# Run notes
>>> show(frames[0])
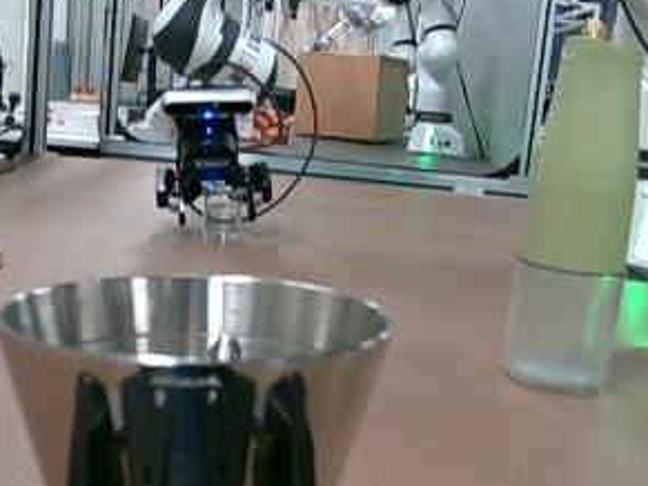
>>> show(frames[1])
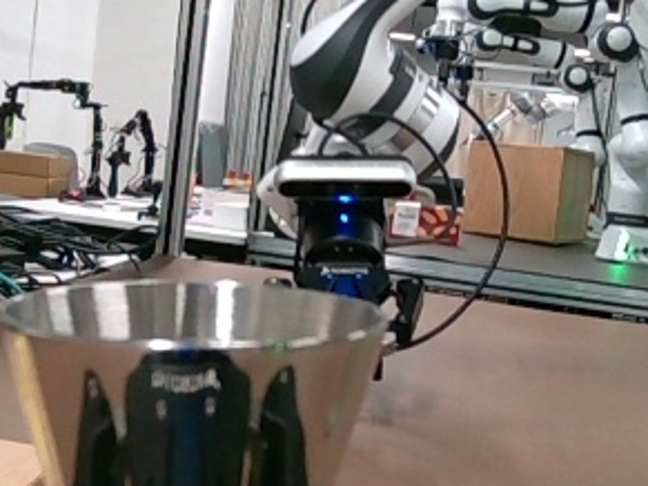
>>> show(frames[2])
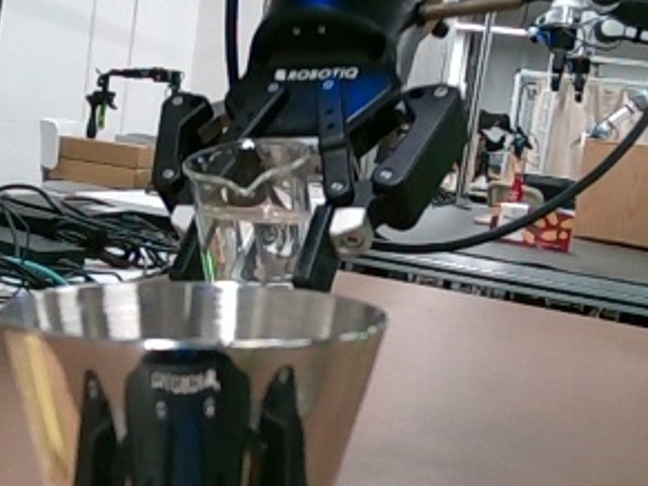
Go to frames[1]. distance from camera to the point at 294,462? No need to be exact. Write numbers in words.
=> ten centimetres
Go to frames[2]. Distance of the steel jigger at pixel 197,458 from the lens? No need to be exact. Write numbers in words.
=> nine centimetres
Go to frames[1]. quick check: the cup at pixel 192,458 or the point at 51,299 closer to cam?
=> the cup at pixel 192,458
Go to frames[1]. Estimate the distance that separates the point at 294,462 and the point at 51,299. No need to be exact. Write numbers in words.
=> five centimetres
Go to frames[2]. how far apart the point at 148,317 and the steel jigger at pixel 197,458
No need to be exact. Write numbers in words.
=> five centimetres
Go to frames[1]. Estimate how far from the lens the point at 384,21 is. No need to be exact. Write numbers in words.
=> seventy-six centimetres
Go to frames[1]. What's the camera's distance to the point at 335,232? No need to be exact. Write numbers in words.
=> sixty-four centimetres
